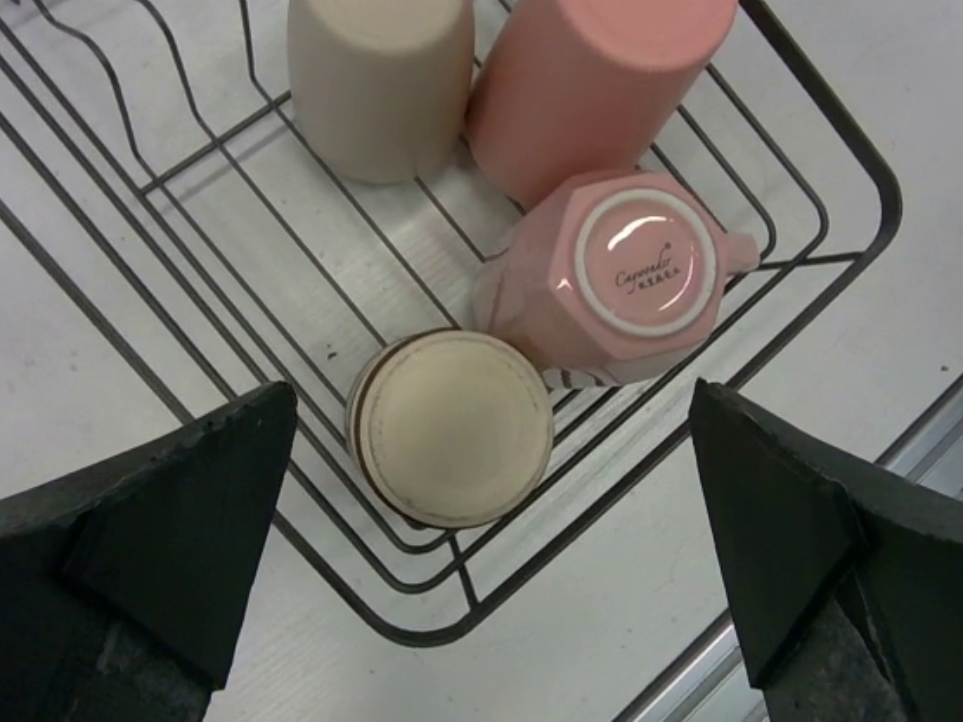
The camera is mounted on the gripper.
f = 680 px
As seen in the frame, on which horizontal side of the pink tumbler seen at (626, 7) are the fingertips?
=> Left
Answer down or up: on screen, which way is the pink tumbler from the pink cup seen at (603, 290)?
=> Up
right or left: gripper position relative to the pink cup in the photo?
=> Left
